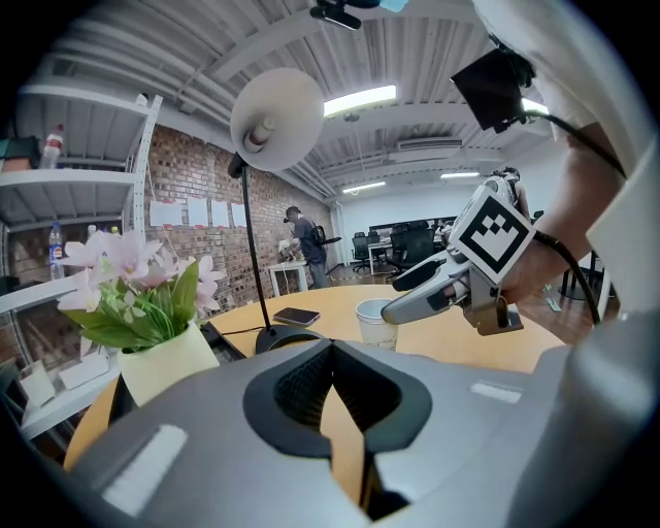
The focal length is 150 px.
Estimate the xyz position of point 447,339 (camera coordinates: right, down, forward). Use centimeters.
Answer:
(23.2, 14.9, 24.3)

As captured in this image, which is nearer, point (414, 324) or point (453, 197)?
point (414, 324)

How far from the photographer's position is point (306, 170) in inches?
118.39

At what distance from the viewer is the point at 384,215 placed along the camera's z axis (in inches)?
181.54

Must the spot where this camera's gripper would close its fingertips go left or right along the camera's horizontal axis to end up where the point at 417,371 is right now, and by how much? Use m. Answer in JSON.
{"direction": "right", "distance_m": 0.034}

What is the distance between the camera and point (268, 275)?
217.8 centimetres

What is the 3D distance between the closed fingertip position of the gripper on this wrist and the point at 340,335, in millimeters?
255

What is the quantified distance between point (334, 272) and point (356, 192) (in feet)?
8.55

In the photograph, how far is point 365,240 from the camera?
456.5 centimetres

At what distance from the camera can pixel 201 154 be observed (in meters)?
1.18

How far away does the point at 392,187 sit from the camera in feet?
14.01

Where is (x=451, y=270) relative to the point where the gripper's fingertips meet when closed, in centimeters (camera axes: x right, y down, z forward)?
(12.0, -4.6, 2.8)

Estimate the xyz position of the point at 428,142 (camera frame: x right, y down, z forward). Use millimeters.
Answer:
(1956, -2375, 2268)

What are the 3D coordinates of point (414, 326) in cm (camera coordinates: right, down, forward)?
(19.7, 14.4, 31.8)

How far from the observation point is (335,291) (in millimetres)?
682

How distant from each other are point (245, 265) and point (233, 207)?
72.4 centimetres

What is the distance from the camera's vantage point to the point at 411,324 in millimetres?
328

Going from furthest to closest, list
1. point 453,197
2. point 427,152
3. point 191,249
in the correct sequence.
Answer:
1. point 453,197
2. point 427,152
3. point 191,249

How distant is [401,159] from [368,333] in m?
3.89

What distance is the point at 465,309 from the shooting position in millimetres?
140

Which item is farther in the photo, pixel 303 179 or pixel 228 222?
pixel 303 179

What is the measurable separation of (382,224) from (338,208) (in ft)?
4.85

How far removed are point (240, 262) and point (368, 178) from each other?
421.6 cm

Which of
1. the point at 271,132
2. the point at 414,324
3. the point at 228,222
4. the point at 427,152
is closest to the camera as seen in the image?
the point at 271,132

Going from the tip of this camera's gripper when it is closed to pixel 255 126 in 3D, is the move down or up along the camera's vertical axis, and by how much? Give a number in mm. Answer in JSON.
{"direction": "up", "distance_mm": 282}

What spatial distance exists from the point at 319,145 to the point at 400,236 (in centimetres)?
232.9

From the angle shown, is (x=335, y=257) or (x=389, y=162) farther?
(x=335, y=257)
